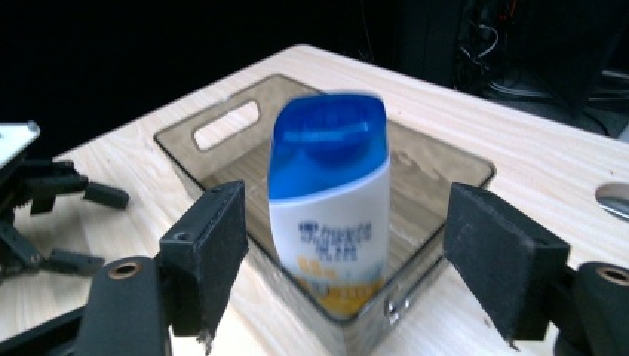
Input: Which is at less depth: the point at <595, 45> or the point at <447, 322>?
Output: The point at <447, 322> is nearer.
Input: If you measured straight from the point at <297, 169> to the point at <432, 254> with a ruler, what would you get in cm?
Output: It's about 11.7cm.
Input: Is it the case that the point at <54, 114> is closer to the camera than the point at <195, 101>? (Y/N)
Output: N
